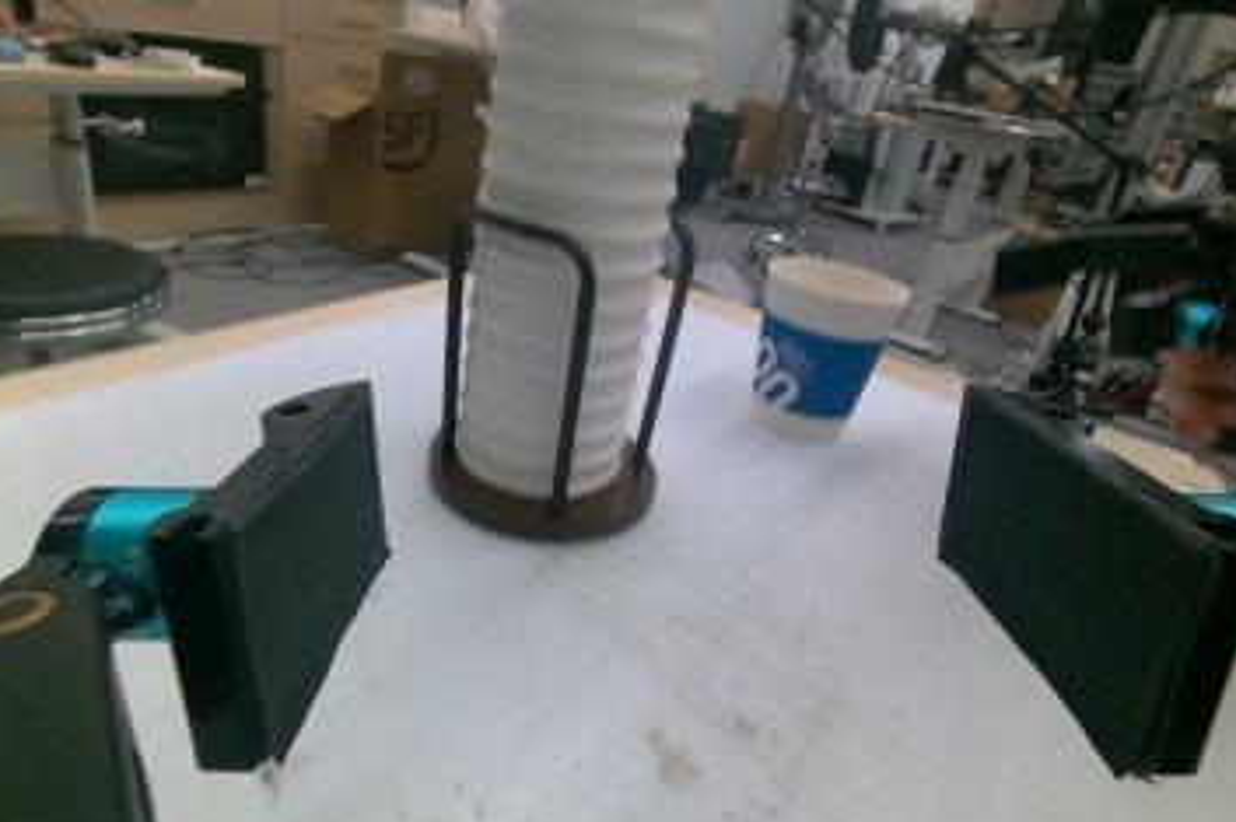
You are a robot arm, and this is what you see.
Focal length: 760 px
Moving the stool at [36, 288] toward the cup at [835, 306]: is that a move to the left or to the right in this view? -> Right.
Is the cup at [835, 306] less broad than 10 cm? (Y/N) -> Y.
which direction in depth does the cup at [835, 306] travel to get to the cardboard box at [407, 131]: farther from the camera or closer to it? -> Farther.
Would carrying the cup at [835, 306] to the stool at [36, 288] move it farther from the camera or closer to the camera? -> Farther.
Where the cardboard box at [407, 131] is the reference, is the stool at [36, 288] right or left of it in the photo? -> Left.
